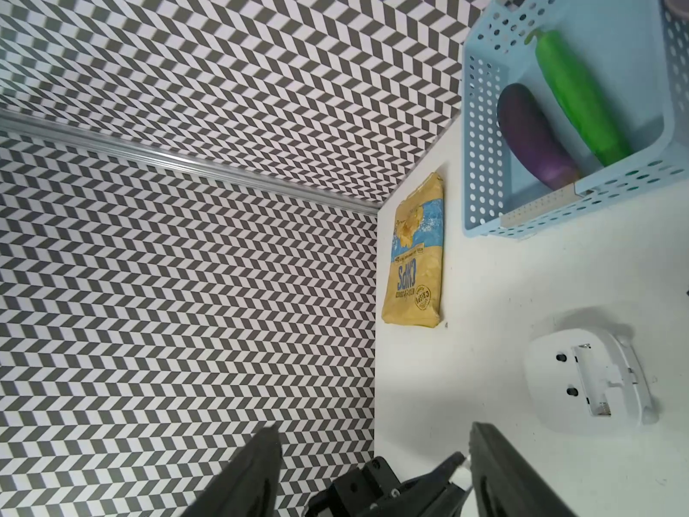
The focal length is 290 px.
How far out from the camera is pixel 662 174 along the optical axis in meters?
0.218

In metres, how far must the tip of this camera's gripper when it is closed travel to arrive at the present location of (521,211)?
0.278

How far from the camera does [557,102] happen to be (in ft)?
1.125

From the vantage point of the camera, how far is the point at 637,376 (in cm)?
22.3

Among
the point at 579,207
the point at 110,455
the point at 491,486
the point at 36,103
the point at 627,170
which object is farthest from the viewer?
the point at 36,103

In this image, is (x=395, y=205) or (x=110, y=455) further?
(x=395, y=205)

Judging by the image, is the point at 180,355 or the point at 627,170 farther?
the point at 180,355

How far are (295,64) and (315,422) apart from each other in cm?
71.7

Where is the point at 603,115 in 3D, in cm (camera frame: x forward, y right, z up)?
(27.5, 25.2, 13.1)

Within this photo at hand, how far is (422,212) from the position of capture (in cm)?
56.5

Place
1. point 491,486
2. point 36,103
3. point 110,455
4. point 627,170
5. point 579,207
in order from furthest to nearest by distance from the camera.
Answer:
point 36,103 > point 110,455 > point 579,207 > point 627,170 > point 491,486

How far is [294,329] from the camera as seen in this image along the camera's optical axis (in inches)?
29.28

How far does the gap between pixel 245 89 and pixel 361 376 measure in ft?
2.211

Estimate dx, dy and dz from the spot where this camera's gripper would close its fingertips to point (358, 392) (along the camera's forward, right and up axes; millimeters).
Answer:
(658, 34, -279)

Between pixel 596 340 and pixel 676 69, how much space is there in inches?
7.58

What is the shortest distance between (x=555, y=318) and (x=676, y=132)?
0.188 m

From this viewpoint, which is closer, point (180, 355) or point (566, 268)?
point (566, 268)

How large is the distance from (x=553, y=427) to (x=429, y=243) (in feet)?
1.066

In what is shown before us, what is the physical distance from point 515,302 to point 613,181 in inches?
6.61

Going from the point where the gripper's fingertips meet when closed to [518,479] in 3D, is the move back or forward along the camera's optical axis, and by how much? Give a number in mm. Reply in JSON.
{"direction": "back", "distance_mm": 30}

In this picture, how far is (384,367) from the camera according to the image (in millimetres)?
689

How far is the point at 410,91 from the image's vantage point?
21.82 inches

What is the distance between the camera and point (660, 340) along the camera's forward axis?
22.1 centimetres

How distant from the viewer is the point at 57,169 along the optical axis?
2.178 feet

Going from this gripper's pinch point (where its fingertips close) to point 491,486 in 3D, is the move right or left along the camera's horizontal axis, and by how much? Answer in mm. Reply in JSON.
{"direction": "right", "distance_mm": 34}

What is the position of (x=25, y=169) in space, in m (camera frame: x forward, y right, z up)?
(0.645, -0.670, 0.172)

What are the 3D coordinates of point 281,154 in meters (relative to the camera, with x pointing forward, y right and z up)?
(0.743, -0.155, 0.244)
